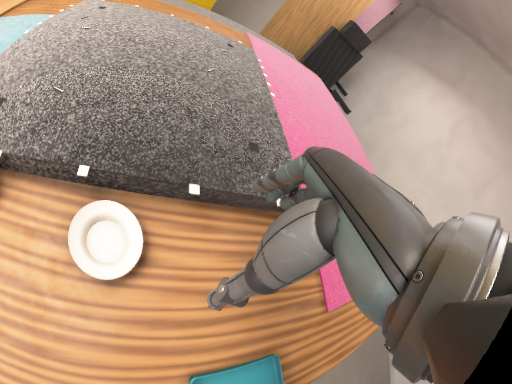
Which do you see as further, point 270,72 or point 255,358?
point 270,72

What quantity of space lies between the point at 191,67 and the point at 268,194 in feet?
1.41

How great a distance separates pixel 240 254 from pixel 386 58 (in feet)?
10.82

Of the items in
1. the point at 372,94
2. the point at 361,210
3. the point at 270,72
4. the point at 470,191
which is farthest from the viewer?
the point at 372,94

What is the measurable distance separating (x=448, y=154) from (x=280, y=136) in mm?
2206

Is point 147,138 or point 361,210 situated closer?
point 361,210

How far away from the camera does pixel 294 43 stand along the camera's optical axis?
1578 millimetres

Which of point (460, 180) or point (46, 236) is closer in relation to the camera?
point (46, 236)

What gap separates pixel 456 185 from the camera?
1.33 m

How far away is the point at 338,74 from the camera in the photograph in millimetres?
1807

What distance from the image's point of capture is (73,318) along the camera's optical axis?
0.478 ft

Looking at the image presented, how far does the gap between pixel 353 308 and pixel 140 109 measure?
26.87 inches

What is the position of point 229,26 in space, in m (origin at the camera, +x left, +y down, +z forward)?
(0.172, -1.071, 0.989)

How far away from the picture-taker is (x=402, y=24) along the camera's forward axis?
5.622 ft

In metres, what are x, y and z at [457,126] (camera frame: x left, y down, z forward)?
(-2.186, -0.711, 1.314)

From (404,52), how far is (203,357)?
136.22 inches

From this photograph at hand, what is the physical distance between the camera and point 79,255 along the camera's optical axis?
17.8cm

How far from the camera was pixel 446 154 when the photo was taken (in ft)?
4.74

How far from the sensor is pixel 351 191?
80 millimetres

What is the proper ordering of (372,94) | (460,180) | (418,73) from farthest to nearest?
(372,94) > (418,73) > (460,180)

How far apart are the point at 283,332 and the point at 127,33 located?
2.736 feet

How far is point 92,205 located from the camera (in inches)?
8.43

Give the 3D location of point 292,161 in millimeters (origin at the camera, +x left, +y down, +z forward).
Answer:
(-29, -25, 159)
